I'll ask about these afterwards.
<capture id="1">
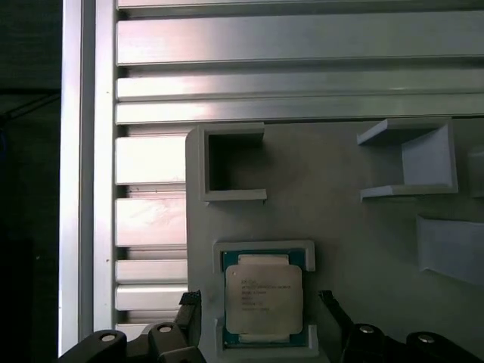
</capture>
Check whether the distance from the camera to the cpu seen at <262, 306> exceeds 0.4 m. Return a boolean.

False

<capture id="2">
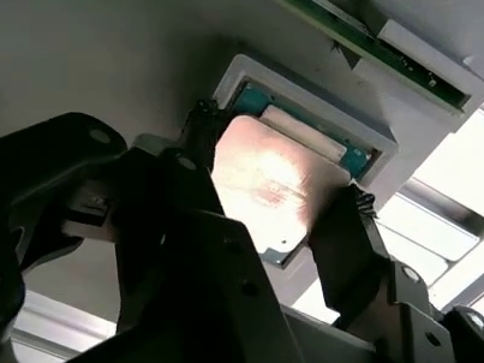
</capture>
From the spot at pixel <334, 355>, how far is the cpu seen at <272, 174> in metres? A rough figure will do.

Around 0.07 m.

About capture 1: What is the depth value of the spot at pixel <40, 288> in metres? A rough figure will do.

Around 1.02 m.

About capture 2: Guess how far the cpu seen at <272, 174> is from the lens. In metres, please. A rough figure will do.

Around 0.15 m.

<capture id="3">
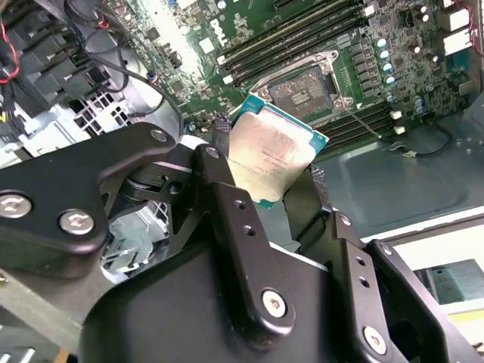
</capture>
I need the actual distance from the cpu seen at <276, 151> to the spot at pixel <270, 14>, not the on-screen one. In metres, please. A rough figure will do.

Around 0.21 m.

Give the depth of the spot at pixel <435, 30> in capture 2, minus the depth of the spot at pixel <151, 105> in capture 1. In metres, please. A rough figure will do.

-0.06 m.

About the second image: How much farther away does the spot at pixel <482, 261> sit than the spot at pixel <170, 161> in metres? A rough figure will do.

Around 0.08 m.

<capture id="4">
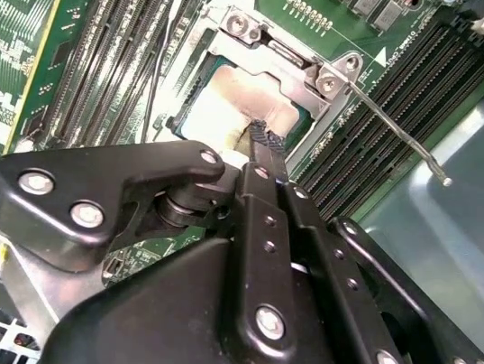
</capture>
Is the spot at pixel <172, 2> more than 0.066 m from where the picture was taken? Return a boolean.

True

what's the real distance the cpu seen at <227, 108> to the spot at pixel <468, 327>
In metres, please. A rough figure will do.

Around 0.12 m.

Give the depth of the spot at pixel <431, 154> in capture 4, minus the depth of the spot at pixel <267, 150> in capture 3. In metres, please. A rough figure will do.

0.04 m.

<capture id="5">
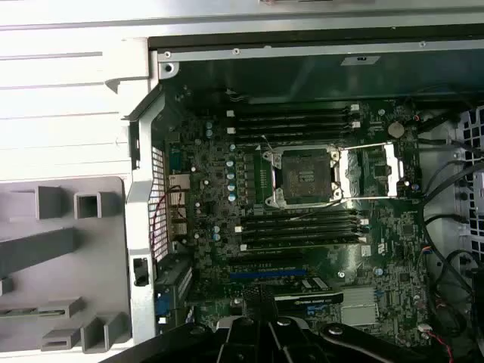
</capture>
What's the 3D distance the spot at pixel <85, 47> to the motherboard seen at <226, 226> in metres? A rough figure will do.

Around 0.29 m.

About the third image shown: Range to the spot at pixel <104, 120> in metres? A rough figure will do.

Around 0.34 m.

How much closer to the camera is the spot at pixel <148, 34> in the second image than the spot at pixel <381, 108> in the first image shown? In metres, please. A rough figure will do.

0.05 m.

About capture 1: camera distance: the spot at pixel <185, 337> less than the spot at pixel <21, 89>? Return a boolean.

True

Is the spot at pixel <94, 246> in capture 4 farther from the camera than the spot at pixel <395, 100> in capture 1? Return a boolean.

False

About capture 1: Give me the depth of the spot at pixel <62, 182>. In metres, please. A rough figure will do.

Around 0.19 m.

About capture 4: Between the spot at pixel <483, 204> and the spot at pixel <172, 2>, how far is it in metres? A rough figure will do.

Around 0.15 m.

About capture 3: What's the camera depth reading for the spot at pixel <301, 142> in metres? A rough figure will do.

Around 0.14 m.

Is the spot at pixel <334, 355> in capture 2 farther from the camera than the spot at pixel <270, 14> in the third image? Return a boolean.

False

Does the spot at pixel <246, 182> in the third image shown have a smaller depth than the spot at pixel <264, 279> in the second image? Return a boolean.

False

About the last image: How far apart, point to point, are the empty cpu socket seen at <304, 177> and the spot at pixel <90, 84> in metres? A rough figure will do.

Around 0.30 m.

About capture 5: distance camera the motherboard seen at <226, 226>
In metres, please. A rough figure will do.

Around 0.36 m.

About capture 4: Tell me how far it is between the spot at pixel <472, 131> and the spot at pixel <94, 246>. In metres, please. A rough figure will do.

Around 0.17 m.

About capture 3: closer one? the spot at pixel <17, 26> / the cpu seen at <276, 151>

The cpu seen at <276, 151>.

